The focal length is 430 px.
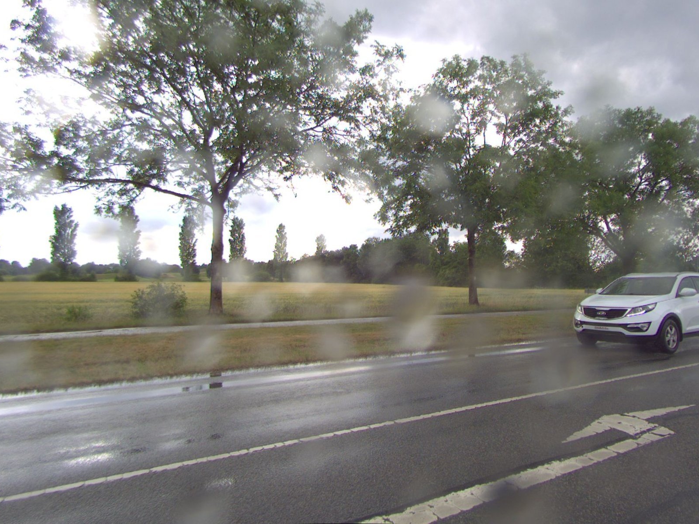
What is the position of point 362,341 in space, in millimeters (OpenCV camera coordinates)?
(307, 1811, 10154)

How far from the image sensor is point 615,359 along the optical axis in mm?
9352

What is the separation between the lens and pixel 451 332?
11.8 metres

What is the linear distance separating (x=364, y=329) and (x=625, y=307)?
6.25 m

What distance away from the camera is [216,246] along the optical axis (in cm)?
1647

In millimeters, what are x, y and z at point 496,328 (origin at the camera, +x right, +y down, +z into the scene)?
(4367, 1900, 12740)

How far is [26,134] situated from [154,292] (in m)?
6.09

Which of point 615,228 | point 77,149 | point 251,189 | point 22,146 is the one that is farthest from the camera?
point 615,228

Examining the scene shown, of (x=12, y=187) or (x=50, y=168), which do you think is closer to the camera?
(x=50, y=168)

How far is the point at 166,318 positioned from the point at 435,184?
1237 cm

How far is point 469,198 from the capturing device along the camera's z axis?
18.4m

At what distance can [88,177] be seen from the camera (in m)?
12.4

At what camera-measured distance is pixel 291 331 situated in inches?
451

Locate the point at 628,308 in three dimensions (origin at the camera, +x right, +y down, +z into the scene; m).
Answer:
(6.00, 0.98, 9.27)

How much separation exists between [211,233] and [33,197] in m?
5.69

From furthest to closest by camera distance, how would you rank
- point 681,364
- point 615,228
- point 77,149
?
1. point 615,228
2. point 77,149
3. point 681,364

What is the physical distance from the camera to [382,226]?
23.3 m

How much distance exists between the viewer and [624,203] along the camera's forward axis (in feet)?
87.6

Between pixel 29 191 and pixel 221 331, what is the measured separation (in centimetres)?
849

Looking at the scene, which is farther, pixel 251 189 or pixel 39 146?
pixel 251 189

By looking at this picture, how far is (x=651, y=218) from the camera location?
3192 centimetres

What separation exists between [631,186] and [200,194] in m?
27.7

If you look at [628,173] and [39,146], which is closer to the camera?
[39,146]
